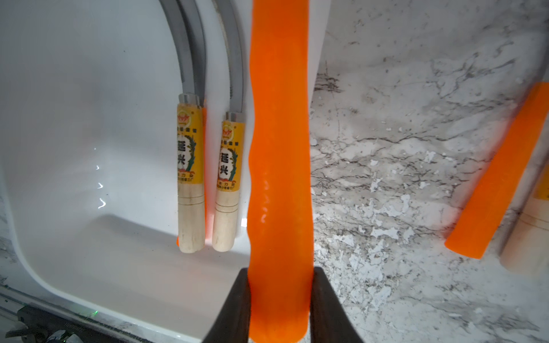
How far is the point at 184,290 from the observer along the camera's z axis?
19.4 cm

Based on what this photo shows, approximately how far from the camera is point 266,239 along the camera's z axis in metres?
0.08

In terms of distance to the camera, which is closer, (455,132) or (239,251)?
(455,132)

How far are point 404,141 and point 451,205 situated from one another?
7.6 cm

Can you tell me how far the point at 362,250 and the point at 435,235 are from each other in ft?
0.23

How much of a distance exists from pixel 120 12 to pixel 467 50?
0.31 m

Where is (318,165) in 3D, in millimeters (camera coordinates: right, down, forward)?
(43, -5, 194)

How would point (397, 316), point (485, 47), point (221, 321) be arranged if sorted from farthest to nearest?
1. point (397, 316)
2. point (485, 47)
3. point (221, 321)

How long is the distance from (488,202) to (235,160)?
0.737ft

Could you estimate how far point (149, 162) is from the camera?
0.700 feet

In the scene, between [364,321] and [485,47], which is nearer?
[485,47]

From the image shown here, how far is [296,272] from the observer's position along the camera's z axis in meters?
0.08

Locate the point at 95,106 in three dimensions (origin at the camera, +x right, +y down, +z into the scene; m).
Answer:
(-0.195, -0.064, 0.207)

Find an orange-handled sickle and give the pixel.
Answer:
[279,142]

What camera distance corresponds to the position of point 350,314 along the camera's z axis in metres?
0.23

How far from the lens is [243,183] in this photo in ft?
0.68

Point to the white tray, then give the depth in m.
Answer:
[89,252], 0.196 m

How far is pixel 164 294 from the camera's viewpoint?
186 millimetres

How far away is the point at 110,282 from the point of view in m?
0.18
